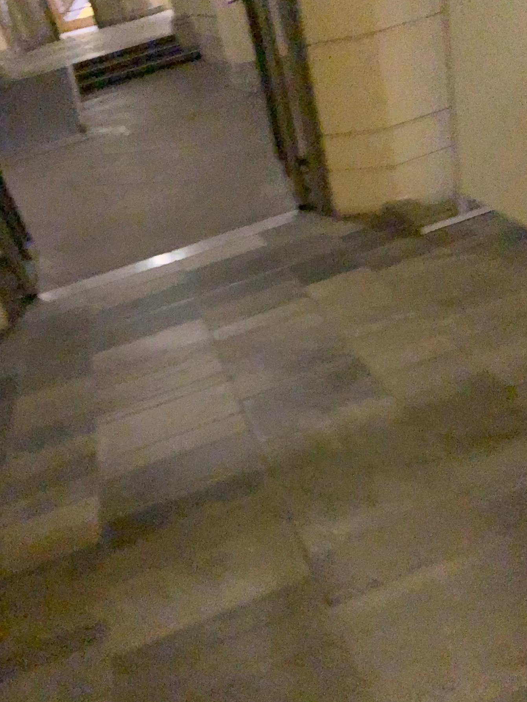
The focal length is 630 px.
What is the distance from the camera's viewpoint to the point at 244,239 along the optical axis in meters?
3.37

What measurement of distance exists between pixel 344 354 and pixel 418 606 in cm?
102

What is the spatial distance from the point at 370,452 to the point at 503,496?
0.39m

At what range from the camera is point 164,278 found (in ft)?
10.5

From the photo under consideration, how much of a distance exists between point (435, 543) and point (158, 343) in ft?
4.92

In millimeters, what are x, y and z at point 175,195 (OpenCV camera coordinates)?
(-605, -1074, 4316)

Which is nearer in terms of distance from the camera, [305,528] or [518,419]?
[305,528]

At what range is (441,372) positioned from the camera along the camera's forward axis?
6.57ft

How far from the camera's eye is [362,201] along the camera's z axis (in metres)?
3.21

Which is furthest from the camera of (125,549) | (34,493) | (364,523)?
(34,493)

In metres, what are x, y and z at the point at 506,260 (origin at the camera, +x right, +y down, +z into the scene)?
(0.97, -0.36, 2.49)

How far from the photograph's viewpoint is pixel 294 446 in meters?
1.88

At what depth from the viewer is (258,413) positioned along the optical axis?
2.05 metres

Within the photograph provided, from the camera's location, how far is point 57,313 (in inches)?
123

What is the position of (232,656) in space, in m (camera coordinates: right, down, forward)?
(-0.07, 0.66, 1.35)

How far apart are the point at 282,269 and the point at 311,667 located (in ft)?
6.37

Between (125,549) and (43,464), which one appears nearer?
(125,549)

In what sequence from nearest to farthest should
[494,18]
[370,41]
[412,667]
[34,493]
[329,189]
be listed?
[412,667]
[34,493]
[494,18]
[370,41]
[329,189]

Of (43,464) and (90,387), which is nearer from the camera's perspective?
(43,464)

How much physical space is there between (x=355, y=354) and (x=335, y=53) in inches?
59.7

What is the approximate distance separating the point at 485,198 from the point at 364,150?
72 centimetres

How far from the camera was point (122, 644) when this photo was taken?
56.9 inches

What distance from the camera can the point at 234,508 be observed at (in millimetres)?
1726
